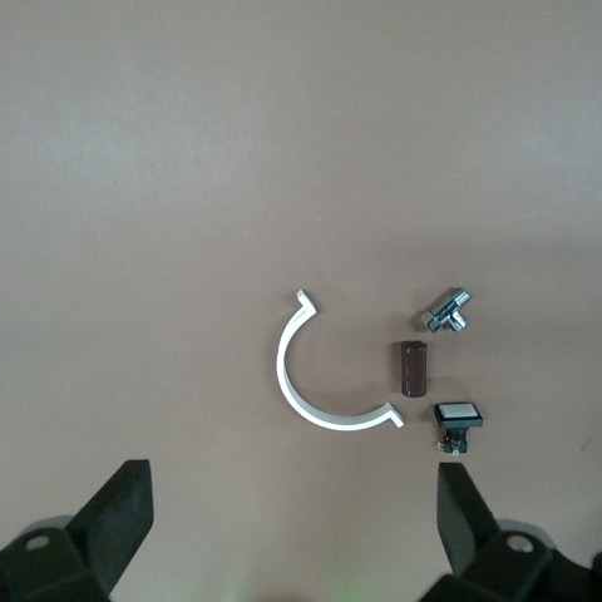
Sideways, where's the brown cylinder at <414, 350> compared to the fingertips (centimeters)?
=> Close to 11.1 centimeters right.
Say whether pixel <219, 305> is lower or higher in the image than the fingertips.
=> Pixel <219, 305> is higher in the image.
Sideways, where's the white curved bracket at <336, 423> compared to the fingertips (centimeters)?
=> Close to 2.3 centimeters right.
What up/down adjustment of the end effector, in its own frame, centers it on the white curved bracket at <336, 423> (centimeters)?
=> Go 11.1 centimeters down.
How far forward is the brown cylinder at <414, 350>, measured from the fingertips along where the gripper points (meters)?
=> Approx. 0.385 meters.
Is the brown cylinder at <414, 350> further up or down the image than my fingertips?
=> In the image, the brown cylinder at <414, 350> appears further up.
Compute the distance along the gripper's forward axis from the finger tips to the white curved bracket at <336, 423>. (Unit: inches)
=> Approx. 15.8 inches.
